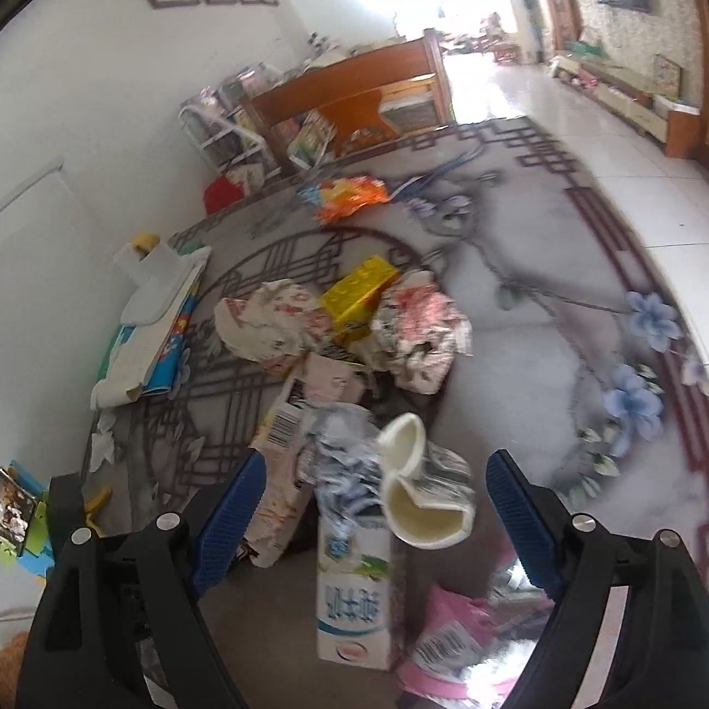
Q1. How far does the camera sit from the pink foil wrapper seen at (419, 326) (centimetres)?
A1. 24.2 cm

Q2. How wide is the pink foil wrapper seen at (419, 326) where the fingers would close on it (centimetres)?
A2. 6.7 cm

